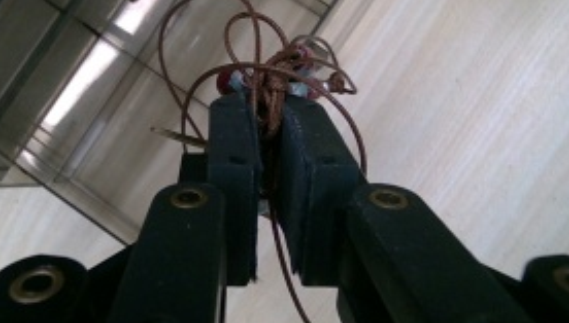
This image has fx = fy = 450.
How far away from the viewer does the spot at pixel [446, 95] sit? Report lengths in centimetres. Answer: Close to 22.6 cm.
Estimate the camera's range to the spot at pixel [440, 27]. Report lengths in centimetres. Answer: The depth is 22.7 cm.
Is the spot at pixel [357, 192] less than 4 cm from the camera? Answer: no
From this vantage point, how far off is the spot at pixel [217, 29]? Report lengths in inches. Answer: Depth: 9.0 in.
